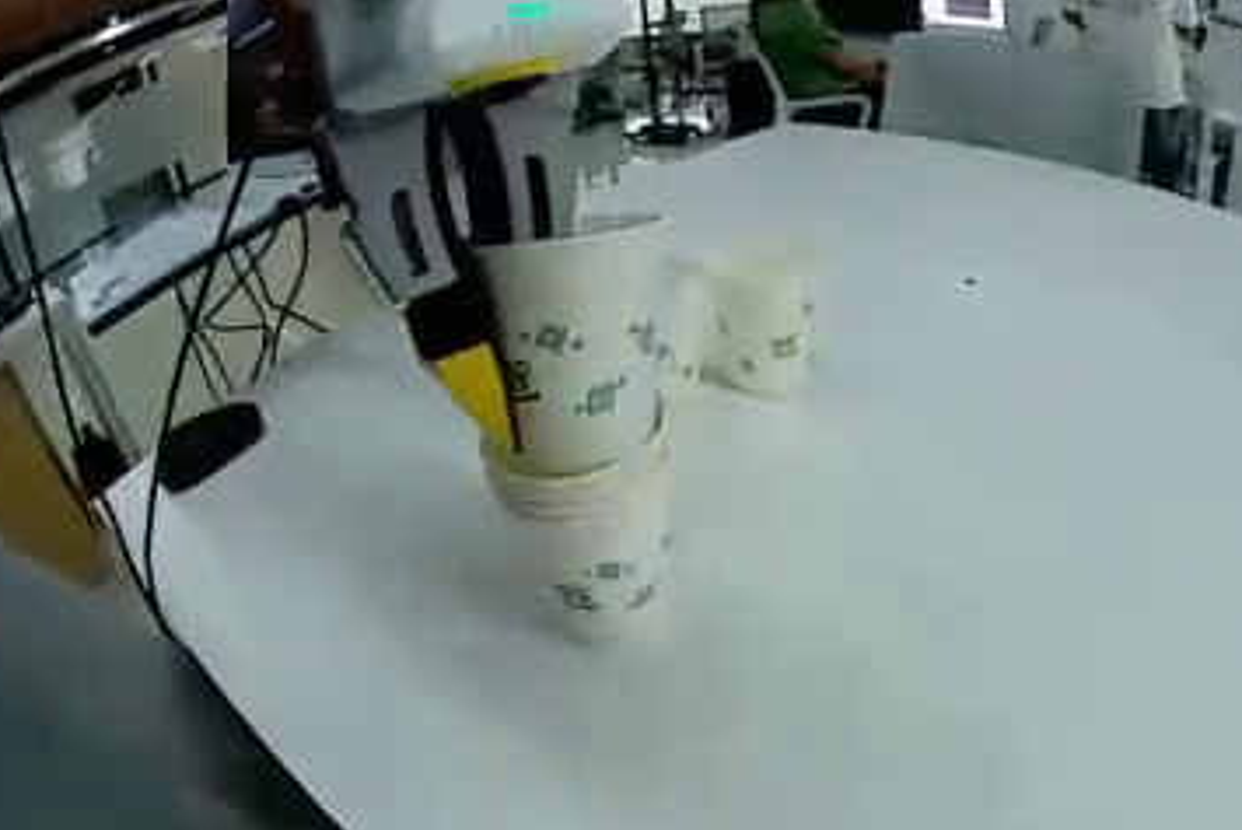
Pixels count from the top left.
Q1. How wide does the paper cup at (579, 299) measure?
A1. Somewhere near 5.2 cm.

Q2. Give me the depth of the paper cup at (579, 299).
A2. Estimated at 22.0 cm.

